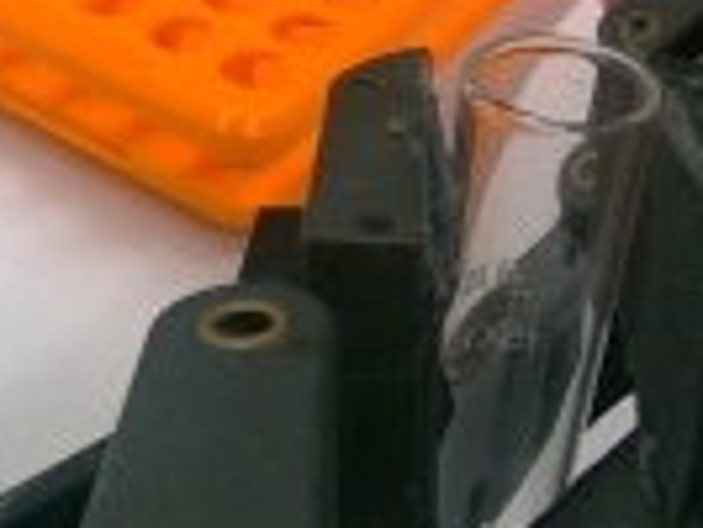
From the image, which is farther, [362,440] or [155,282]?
[155,282]

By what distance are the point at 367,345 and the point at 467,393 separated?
13mm

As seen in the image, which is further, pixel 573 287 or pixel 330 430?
pixel 573 287

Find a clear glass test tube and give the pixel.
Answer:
(531, 293)

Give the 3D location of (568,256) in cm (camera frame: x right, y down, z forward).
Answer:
(1.7, -0.1, 8.8)

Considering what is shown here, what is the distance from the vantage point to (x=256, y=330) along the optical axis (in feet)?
0.248

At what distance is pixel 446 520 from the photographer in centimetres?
9.4

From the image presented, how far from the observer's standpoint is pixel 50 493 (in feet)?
0.247

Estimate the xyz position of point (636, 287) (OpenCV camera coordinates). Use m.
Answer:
(0.023, 0.002, 0.092)

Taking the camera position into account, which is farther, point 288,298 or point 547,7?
point 547,7

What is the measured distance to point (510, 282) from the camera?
87 mm

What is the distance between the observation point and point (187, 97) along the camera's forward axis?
27.0cm

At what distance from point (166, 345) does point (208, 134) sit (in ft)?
0.662

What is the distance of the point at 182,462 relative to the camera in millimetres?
63

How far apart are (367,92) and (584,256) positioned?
24mm

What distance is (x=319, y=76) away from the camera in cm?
27.9

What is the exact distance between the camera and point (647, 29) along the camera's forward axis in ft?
0.434
